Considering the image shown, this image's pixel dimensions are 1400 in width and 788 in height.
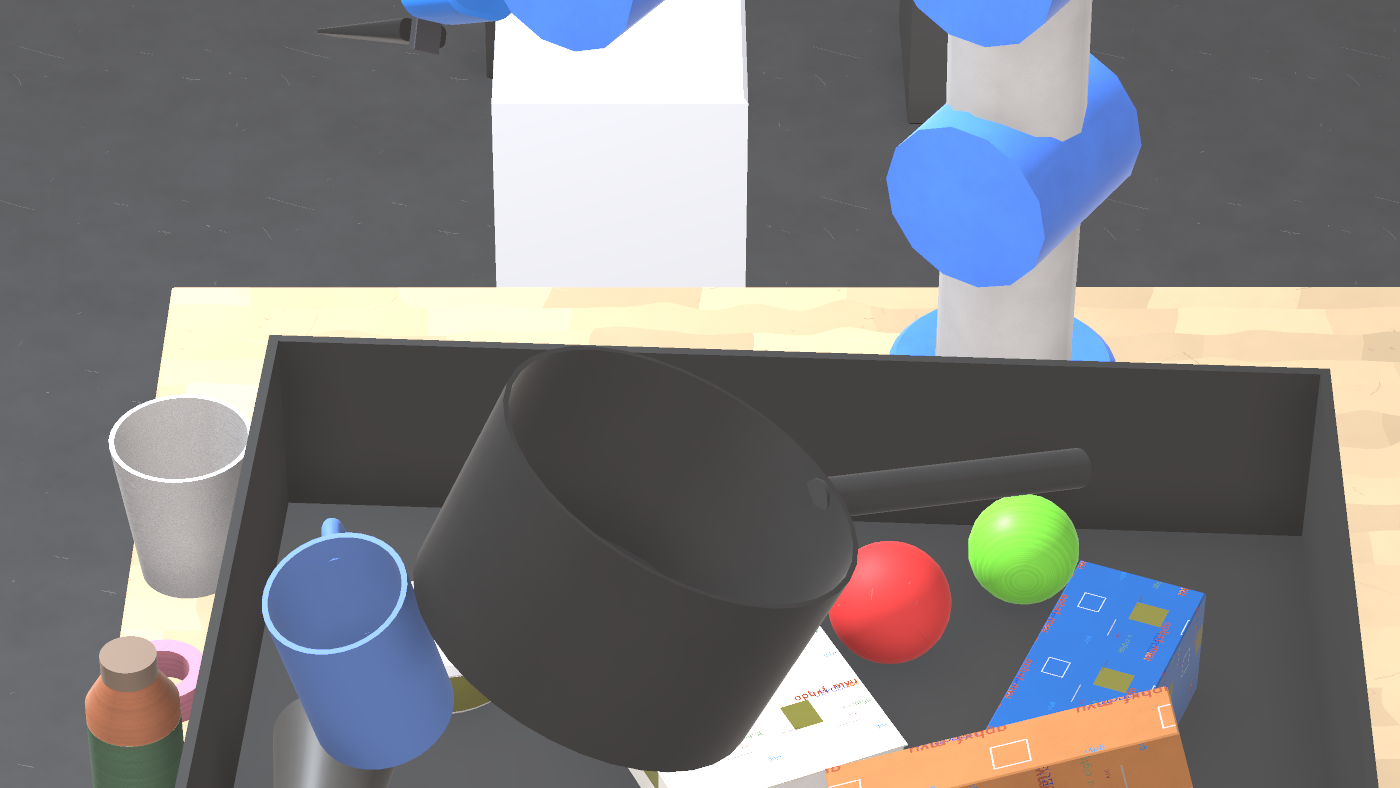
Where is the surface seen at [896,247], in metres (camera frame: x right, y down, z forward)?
(0.183, -0.137, 4.076)

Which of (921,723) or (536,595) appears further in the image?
(921,723)

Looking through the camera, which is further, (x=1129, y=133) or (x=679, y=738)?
(x=1129, y=133)

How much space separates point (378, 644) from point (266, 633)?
273mm

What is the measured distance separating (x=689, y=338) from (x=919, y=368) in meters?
0.253

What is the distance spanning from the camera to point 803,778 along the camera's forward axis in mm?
2320

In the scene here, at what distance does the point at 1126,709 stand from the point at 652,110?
1530 mm

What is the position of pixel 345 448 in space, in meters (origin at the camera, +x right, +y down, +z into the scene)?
(-0.204, 0.031, 2.521)

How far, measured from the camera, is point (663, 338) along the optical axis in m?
2.683

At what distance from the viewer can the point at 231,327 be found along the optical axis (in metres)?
2.689

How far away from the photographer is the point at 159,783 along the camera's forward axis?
2.310 meters

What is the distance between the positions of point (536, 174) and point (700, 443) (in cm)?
141.5

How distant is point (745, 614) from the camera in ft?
7.016

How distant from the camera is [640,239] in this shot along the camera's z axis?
12.265ft

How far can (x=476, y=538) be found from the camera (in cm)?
217.2

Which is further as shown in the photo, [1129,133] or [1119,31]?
[1119,31]

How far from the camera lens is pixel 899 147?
2488 mm
